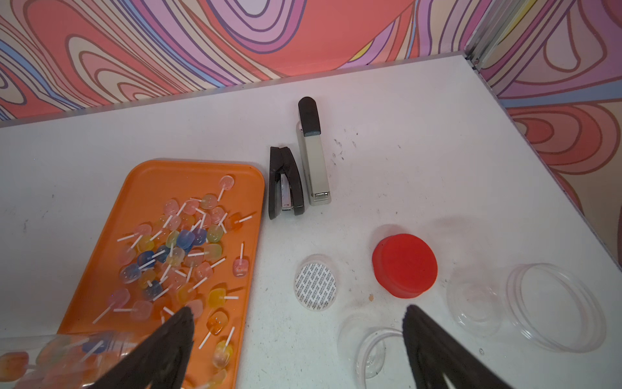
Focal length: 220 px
Operator: To shift a digital zoom from framing the red lid located at (x=405, y=266) to framing the black stapler located at (x=285, y=184), which horizontal direction must the view pan in the image, left or right?
Robot: Left
Operator: To place a cup beside the red lid located at (x=405, y=266) on the side away from the black stapler located at (x=285, y=184), should it go right or left of the red lid located at (x=405, y=266) in the image?
Robot: Right
